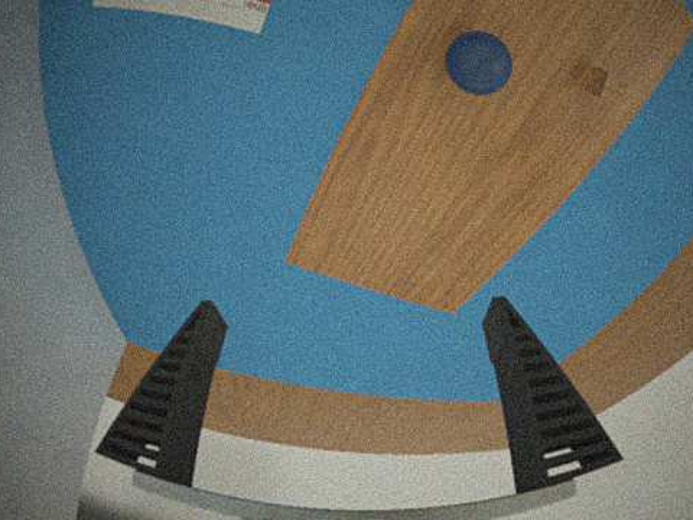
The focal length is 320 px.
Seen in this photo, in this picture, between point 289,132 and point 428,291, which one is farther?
point 428,291

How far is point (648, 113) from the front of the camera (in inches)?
9.01

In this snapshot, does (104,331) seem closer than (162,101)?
No

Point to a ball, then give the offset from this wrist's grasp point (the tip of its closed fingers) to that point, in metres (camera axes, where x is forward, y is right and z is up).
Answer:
(478, 62), offset (0.077, 0.095, 0.169)

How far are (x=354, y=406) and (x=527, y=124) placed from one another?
2591 mm

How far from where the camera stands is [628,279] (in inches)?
16.89

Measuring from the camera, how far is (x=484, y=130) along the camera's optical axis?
286mm

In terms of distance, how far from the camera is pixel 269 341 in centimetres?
59.0

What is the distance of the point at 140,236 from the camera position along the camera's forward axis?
41.4cm

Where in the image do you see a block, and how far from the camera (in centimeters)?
(605,85), 20.2 centimeters

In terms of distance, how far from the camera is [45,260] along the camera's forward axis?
348mm

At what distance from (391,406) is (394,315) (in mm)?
2272

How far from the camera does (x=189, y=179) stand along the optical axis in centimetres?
34.7

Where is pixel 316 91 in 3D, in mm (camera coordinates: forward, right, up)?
(274, -30, 159)

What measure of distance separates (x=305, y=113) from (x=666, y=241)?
614 millimetres

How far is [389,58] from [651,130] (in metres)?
0.340

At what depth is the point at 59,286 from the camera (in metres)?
0.394

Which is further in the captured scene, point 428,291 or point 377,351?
point 377,351

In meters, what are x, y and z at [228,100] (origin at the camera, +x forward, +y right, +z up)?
(0.280, -0.121, 0.159)
